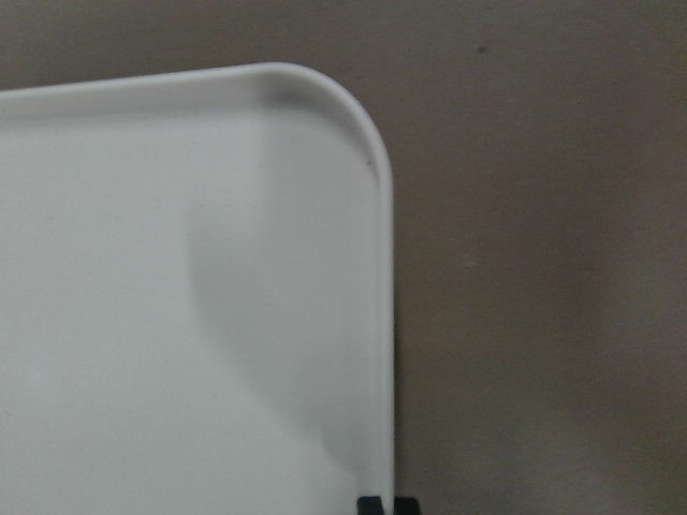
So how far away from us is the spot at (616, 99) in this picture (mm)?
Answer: Approx. 204 millimetres.
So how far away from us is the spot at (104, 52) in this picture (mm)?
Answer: Approx. 265 millimetres.
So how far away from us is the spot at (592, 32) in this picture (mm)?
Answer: Approx. 202 millimetres.
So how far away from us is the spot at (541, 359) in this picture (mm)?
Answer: Approx. 233 millimetres.
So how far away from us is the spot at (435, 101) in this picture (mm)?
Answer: Approx. 224 millimetres.
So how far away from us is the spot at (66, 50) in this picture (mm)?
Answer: Approx. 272 millimetres.
